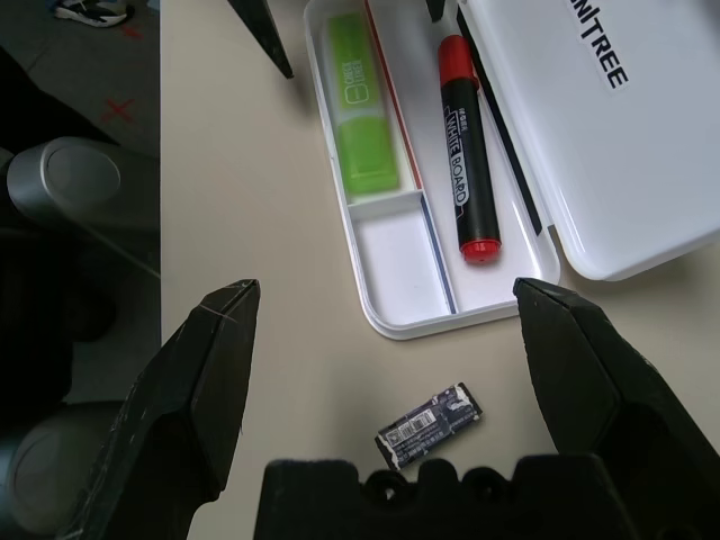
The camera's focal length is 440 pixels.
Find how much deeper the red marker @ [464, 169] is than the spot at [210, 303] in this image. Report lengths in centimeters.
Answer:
9.9 cm
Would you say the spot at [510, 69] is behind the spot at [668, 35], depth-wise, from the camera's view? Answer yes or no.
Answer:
yes
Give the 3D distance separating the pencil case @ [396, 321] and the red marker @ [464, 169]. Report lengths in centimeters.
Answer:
7.7 cm
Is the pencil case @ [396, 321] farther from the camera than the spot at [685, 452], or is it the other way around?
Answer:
the pencil case @ [396, 321]
